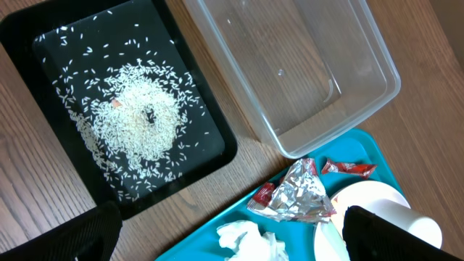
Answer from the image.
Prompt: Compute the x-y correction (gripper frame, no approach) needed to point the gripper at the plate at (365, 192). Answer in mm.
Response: right by 210 millimetres, then down by 178 millimetres

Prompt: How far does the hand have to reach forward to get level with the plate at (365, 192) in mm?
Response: approx. 220 millimetres

